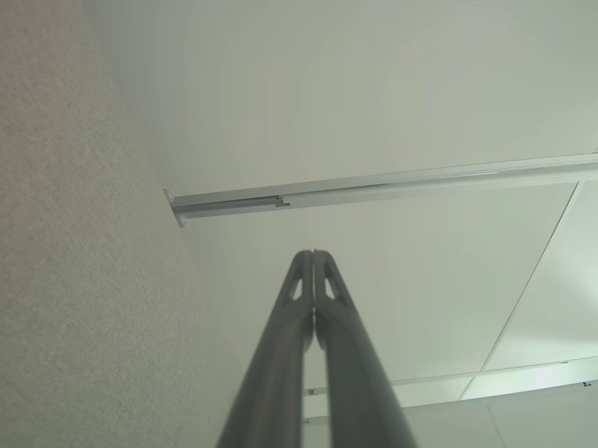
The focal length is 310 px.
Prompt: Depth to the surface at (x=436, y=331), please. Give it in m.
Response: 1.076

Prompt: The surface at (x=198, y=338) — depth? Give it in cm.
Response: 44.6

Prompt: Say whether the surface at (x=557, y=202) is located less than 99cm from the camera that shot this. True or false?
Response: True.

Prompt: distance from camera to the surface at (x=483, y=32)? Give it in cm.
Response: 49.1

